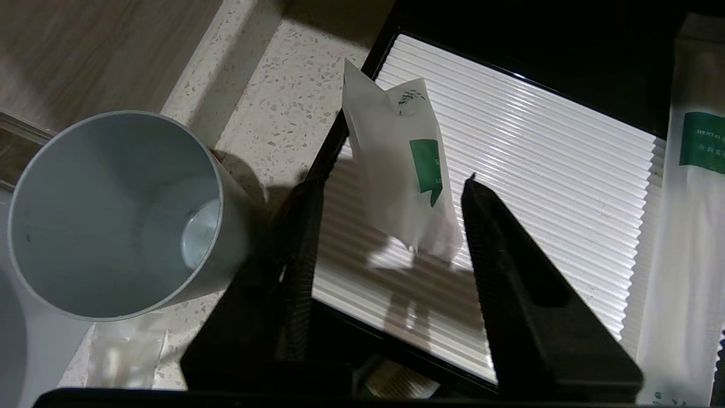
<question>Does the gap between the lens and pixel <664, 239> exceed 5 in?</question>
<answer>Yes.</answer>
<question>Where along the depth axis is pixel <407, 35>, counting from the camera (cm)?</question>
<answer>19.6 cm from the camera.</answer>
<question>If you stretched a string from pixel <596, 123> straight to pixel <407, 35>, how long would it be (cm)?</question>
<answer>About 10.7 cm apart.</answer>
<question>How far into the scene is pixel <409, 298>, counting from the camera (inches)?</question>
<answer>Roughly 6.6 in from the viewpoint.</answer>
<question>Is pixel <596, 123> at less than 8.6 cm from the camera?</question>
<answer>No.</answer>
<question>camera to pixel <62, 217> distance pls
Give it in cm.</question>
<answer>Roughly 14.1 cm.</answer>
